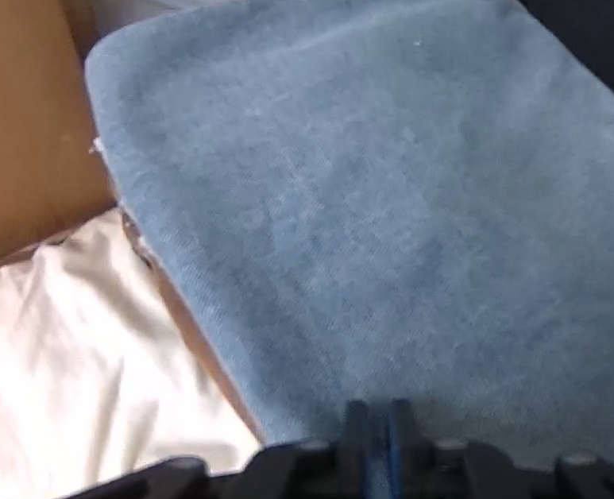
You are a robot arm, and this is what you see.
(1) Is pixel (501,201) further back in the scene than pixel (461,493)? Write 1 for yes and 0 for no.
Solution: 1
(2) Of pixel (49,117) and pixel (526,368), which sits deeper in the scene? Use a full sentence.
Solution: Of pixel (49,117) and pixel (526,368), the one sitting further away is pixel (49,117).
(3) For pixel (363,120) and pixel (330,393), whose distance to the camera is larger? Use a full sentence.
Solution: Of pixel (363,120) and pixel (330,393), the one sitting further away is pixel (363,120).
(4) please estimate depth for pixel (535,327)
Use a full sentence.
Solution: The photo places pixel (535,327) at a depth of 18 cm.
